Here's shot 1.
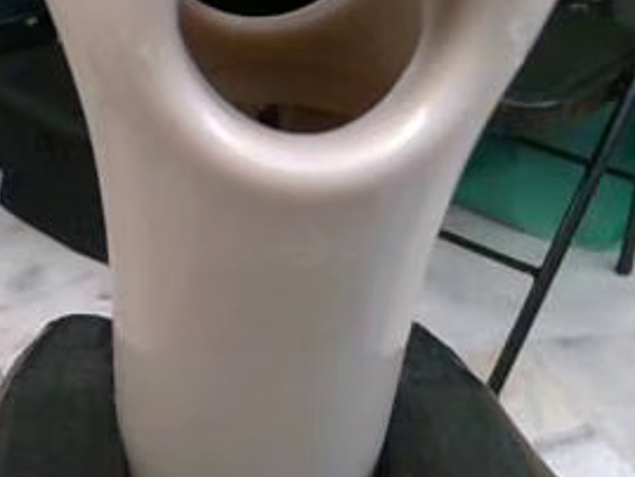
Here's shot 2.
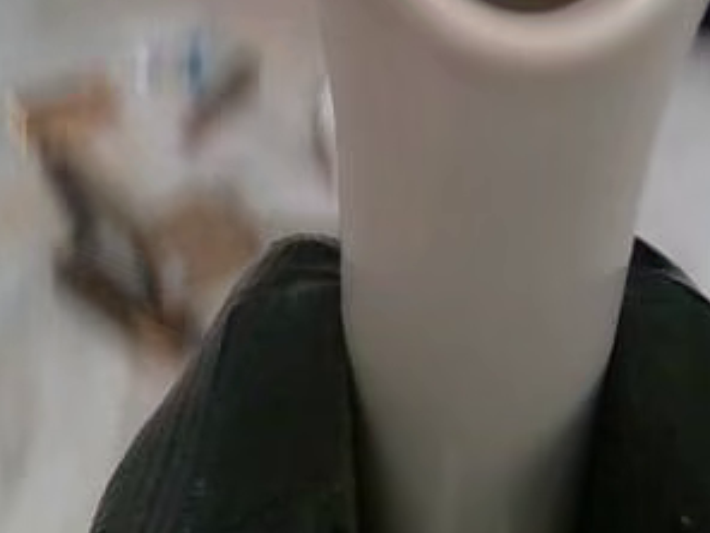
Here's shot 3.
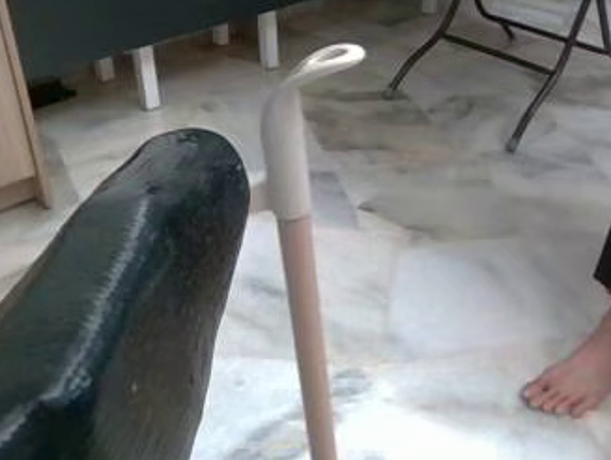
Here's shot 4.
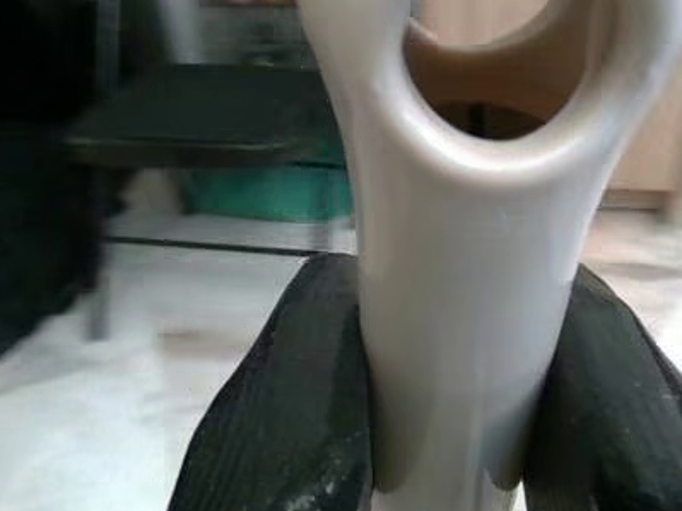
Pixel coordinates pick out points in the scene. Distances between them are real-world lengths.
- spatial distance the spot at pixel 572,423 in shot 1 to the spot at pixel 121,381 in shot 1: 1.248 m
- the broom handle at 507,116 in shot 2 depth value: 0.057 m
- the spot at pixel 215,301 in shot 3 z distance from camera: 0.089 m
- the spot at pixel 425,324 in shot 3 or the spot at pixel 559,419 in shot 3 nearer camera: the spot at pixel 559,419 in shot 3
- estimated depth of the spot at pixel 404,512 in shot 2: 0.076 m
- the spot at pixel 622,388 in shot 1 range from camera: 1.321 m
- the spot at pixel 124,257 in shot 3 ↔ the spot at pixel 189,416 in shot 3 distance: 0.019 m
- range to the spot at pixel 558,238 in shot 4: 0.059 m
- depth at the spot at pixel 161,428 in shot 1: 0.067 m
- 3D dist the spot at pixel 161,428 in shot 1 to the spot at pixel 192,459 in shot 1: 0.003 m
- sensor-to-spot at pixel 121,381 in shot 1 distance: 0.071 m
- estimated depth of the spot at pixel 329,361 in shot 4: 0.067 m
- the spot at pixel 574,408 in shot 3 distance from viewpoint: 1.119 m
